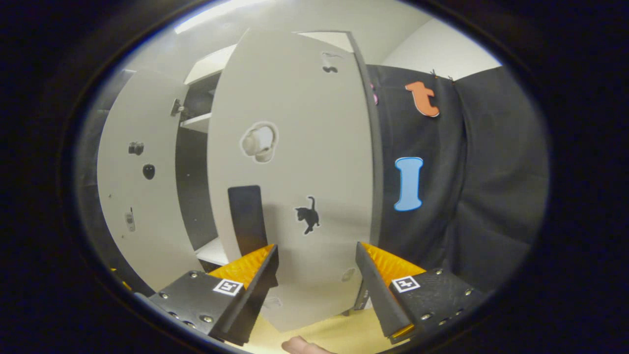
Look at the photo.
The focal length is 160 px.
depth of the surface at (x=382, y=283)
About 0.071 m
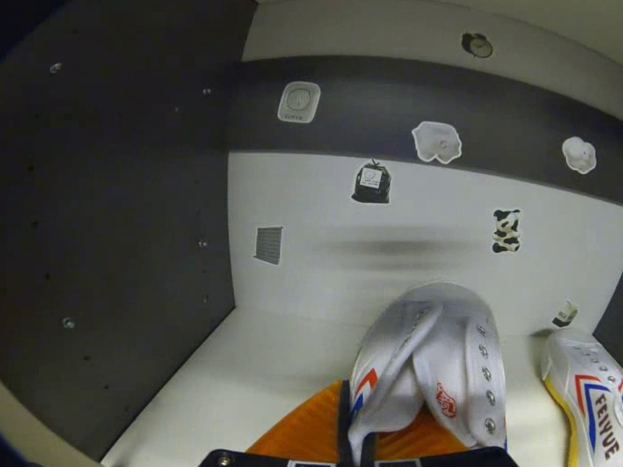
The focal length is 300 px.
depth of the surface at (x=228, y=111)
About 0.260 m
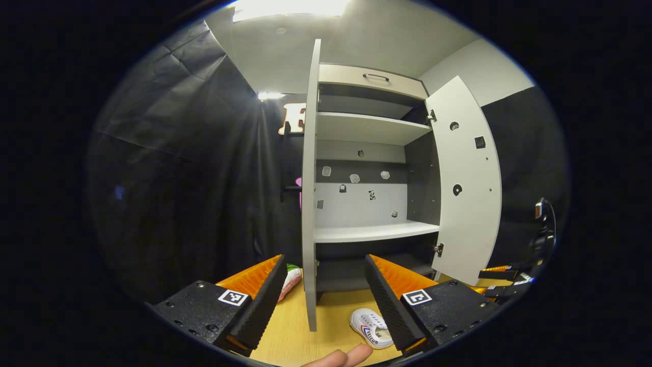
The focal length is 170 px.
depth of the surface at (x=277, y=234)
About 1.022 m
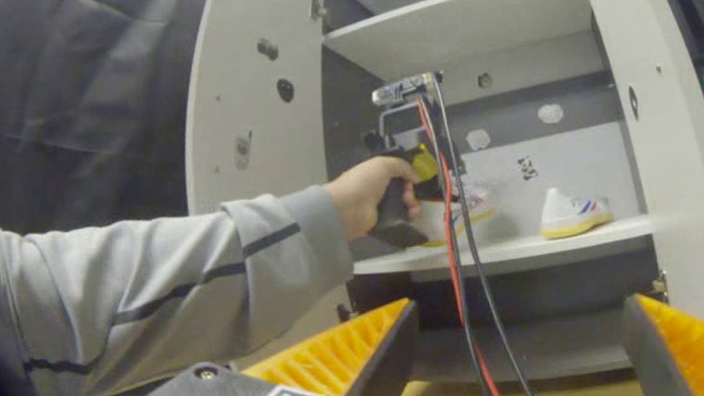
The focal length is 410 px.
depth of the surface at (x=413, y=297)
About 0.810 m
